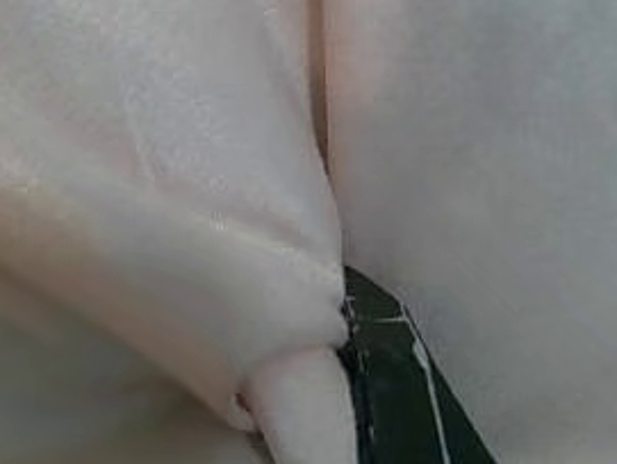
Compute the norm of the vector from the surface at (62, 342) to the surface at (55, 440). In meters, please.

0.009 m

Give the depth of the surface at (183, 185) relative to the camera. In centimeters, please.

8.6 cm

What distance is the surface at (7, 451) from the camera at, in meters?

0.086 m

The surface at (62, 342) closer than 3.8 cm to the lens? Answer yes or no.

no

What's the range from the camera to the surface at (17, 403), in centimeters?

8.7 cm

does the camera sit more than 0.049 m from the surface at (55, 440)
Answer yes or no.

yes

